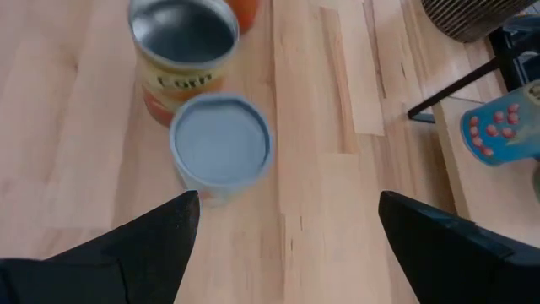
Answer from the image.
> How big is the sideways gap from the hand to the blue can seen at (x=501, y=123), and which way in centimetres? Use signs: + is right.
21.3
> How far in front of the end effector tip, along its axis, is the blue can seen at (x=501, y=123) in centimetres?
15.8
